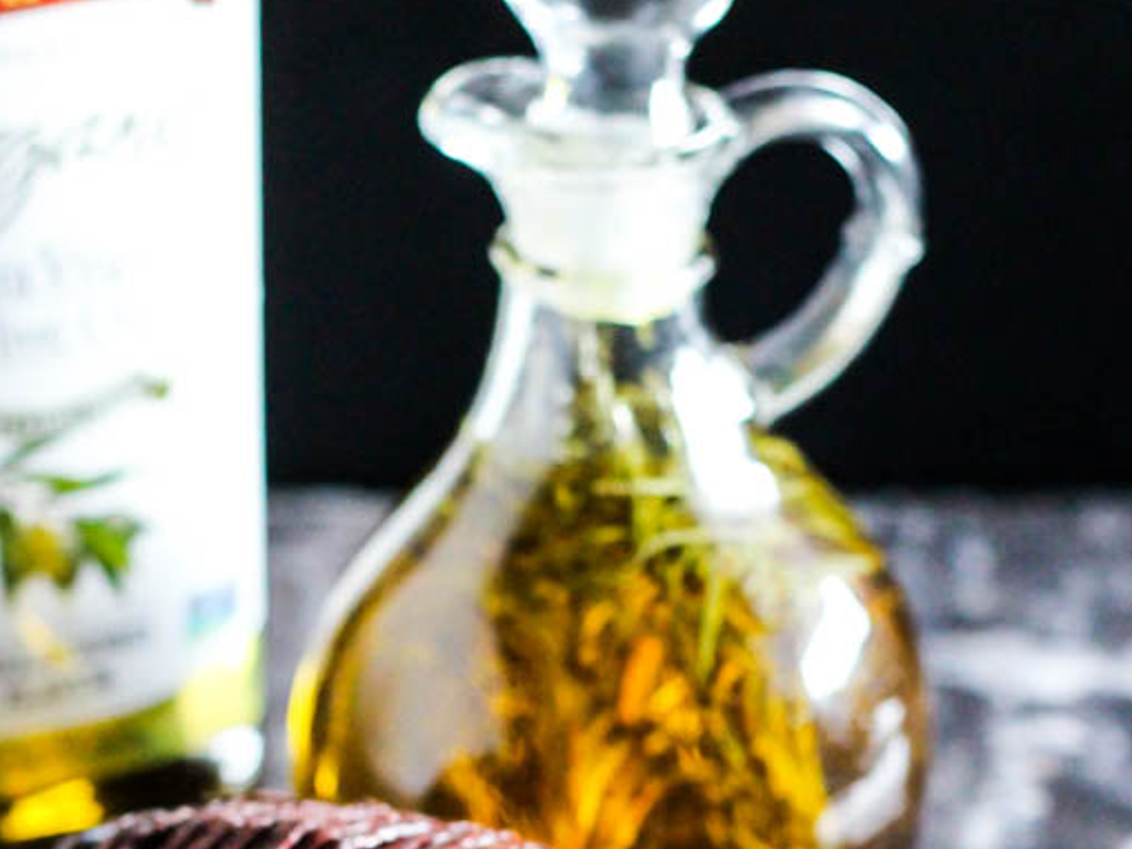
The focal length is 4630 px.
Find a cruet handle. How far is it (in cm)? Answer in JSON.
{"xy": [861, 234], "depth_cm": 76.8}
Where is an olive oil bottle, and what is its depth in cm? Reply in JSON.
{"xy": [634, 454], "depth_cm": 74.7}
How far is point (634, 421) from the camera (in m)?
0.75
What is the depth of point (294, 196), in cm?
99.4
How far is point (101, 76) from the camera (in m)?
0.77
